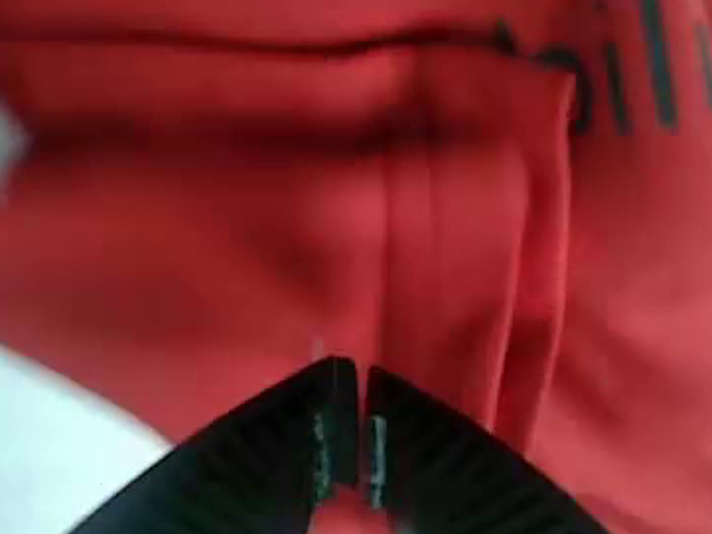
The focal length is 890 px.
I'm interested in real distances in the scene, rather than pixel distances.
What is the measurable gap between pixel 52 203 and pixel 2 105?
0.057ft

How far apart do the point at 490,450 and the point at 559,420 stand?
0.043m

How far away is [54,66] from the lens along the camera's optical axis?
14.1 cm

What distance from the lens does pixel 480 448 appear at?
115 millimetres

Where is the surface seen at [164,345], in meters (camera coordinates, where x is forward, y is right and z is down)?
(0.157, -0.033, 0.014)

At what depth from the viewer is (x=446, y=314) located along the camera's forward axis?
146 millimetres

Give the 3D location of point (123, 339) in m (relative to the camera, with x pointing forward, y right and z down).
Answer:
(0.157, -0.040, 0.013)

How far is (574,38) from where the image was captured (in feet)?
0.425

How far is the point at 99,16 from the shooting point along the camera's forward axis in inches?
5.45

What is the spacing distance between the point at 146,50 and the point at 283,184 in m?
0.029

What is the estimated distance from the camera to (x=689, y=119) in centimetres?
12.9

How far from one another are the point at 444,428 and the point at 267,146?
5.3cm

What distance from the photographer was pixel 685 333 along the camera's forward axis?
5.54 inches

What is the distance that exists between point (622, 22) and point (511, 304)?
0.152ft

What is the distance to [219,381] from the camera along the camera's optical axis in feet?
0.522

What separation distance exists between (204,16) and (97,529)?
3.06 inches

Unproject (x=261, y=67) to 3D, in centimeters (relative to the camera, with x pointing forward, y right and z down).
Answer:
(13.9, -1.5, -3.1)

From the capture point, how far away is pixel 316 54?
138 millimetres
